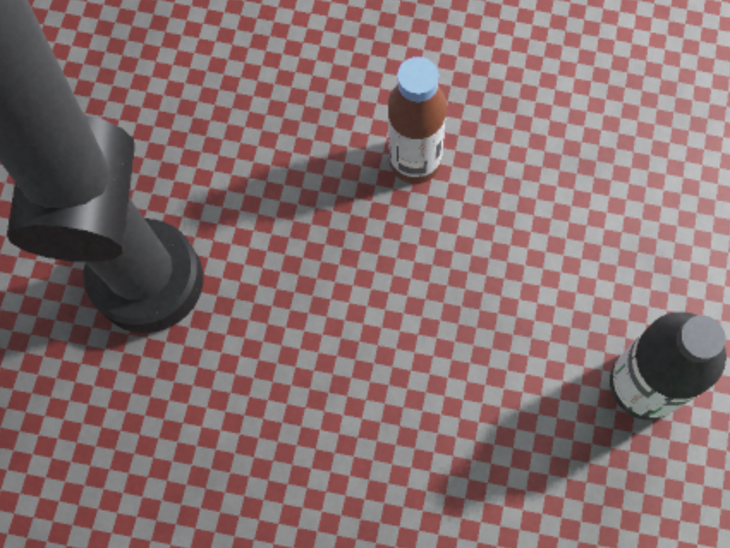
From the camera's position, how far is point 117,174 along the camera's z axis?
619mm

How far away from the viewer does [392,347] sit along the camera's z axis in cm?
79.3

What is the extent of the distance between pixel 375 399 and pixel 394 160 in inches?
7.98

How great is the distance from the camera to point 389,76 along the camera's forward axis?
2.861ft

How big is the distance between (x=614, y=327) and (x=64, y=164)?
46.2 centimetres

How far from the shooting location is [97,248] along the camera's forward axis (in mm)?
625

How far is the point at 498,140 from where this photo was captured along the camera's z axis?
33.42 inches

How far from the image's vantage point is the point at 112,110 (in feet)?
2.854

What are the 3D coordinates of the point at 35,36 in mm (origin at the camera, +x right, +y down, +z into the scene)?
(-151, -109, 455)

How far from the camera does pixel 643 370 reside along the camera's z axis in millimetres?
676

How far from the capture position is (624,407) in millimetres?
763

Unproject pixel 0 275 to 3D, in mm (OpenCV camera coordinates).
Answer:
(-304, 2, 825)

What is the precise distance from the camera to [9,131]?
1.621ft

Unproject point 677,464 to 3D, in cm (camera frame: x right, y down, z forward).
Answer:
(25.3, 15.4, 75.4)
